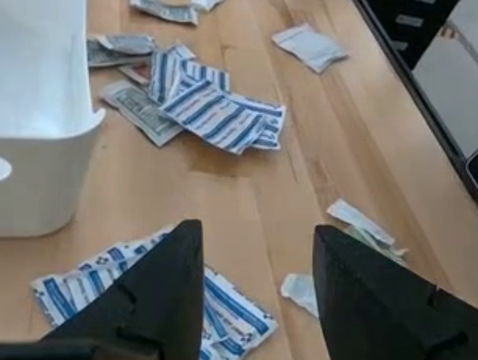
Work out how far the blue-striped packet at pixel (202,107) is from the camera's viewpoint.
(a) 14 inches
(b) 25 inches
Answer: (a) 14 inches
